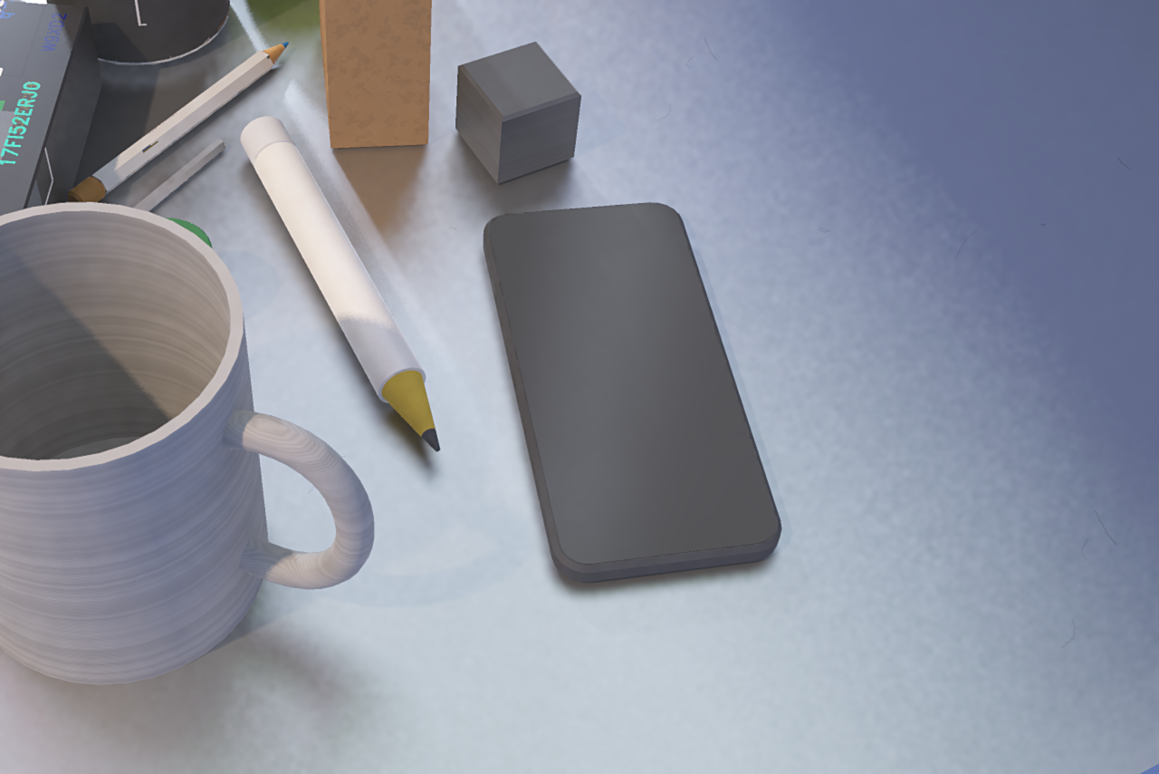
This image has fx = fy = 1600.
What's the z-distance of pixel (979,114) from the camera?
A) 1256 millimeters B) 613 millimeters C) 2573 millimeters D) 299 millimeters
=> B
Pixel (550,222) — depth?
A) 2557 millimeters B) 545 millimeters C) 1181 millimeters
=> B
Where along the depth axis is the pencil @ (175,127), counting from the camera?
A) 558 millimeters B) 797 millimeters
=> A
